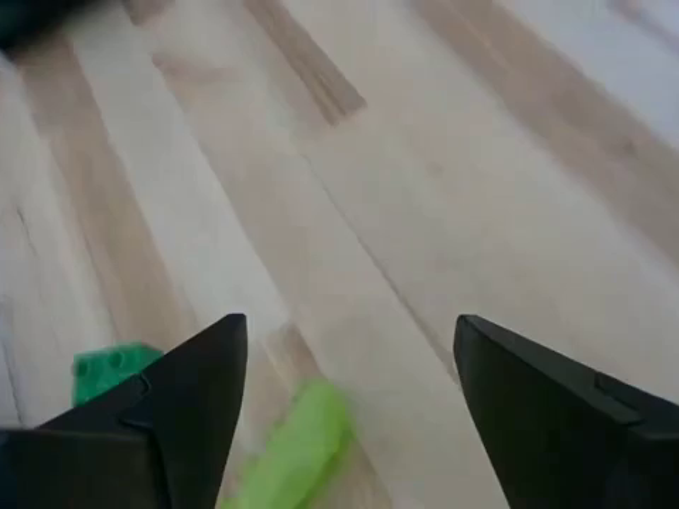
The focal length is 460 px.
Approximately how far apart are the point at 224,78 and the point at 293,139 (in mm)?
69

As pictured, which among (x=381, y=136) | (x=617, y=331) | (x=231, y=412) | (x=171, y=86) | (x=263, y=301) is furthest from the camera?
(x=171, y=86)

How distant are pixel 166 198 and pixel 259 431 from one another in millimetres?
133

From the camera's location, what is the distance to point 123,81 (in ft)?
0.95

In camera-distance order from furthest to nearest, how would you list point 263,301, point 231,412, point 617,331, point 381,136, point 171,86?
point 171,86
point 381,136
point 263,301
point 617,331
point 231,412

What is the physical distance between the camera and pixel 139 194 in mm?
249

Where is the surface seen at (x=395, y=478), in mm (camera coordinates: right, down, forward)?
(21, 84, 172)

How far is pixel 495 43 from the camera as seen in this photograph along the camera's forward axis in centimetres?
24.5

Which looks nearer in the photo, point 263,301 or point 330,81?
point 263,301

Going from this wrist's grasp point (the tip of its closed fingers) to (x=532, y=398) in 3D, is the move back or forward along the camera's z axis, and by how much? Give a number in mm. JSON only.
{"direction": "back", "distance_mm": 33}

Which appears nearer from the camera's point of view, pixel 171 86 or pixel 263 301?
pixel 263 301

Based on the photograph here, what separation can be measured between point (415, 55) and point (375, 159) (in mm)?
68

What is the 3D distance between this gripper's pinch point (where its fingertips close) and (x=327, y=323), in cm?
9.2

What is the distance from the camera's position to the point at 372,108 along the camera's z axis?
243 millimetres

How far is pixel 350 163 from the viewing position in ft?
0.76

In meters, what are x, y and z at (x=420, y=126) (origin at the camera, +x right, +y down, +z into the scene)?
(0.040, -0.064, 0.233)

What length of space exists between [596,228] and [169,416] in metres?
0.19

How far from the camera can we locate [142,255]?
0.763ft

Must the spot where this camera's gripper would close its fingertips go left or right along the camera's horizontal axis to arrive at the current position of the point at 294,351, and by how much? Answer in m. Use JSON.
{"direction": "left", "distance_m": 0.023}

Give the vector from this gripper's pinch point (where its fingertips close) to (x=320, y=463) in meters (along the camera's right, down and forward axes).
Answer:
(-0.011, 0.058, 0.059)

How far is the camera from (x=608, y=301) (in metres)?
0.18

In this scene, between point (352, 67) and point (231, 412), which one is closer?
point (231, 412)

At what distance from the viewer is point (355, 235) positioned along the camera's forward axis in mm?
215

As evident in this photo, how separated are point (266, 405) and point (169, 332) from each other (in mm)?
60

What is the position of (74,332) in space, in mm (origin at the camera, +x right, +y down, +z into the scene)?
(-133, 39, 221)

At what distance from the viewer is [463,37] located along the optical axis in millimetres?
250

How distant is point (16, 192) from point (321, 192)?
19.2cm
